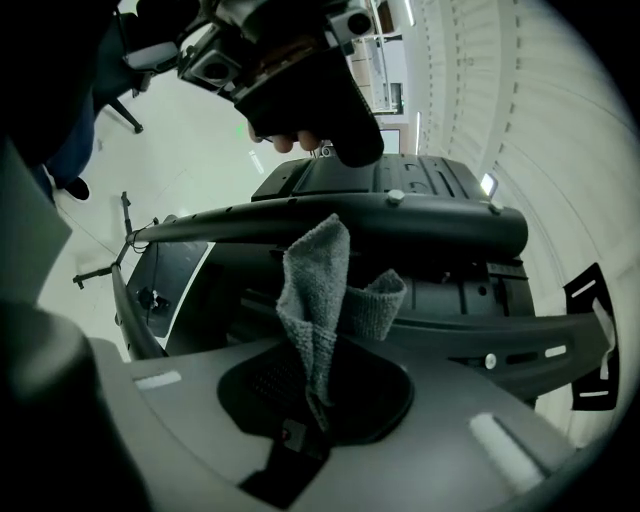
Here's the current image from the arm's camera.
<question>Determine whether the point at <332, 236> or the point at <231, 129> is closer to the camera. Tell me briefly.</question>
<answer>Going with the point at <332, 236>.</answer>
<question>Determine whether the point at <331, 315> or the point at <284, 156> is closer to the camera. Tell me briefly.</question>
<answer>Going with the point at <331, 315>.</answer>
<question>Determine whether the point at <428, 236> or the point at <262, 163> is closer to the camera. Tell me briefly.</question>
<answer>Going with the point at <428, 236>.</answer>
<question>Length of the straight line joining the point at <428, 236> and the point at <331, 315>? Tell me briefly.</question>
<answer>Roughly 3.8 in in a straight line.</answer>
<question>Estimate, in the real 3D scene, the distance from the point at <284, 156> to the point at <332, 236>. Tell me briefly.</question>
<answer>Roughly 100.2 in in a straight line.</answer>
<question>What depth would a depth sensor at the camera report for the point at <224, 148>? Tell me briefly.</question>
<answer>Somewhere near 45.0 in.</answer>
